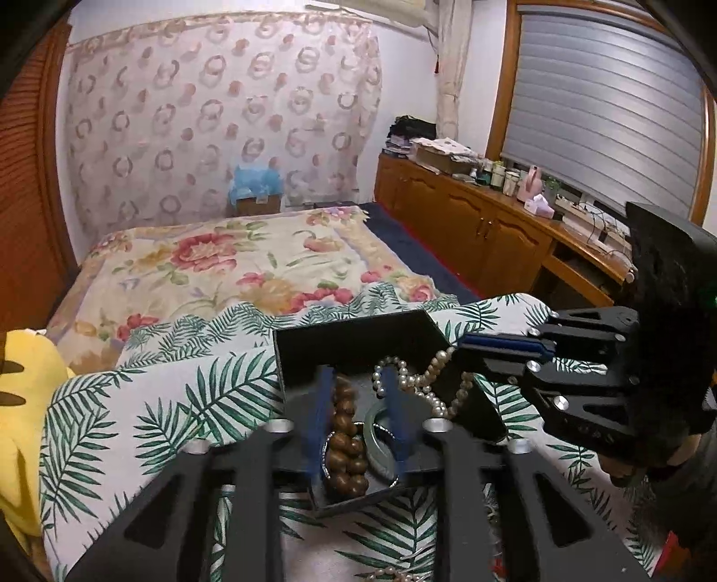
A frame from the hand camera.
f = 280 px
> the depth at pixel [490, 257]? Report lengths in metres. Leave out the unit.
1.358
> the depth at pixel [466, 293]? Report lengths in metres. Leave out the unit.
0.892
> the depth at pixel [544, 262]? Report lengths in metres. Leave out the unit.
1.078
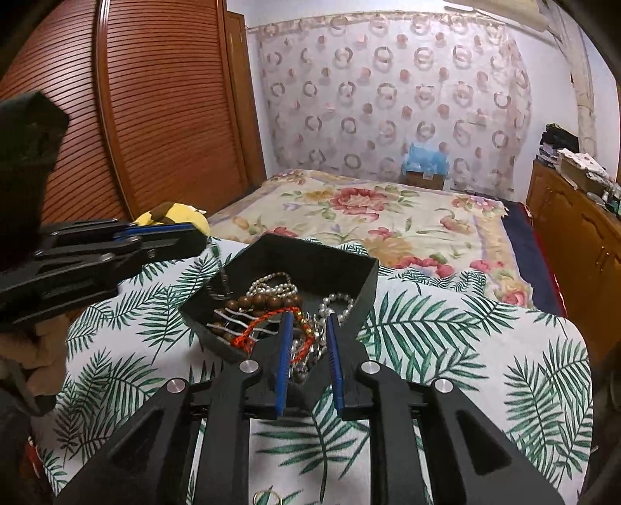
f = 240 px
> the depth at pixel [411, 71]? Report lengths in metres. Leave out the unit.
1.263
> the depth at pixel [278, 294]? Report lengths in metres. Leave out the unit.
0.229
> the depth at pixel [344, 209]? Report lengths in metres. Leave out the unit.
1.042
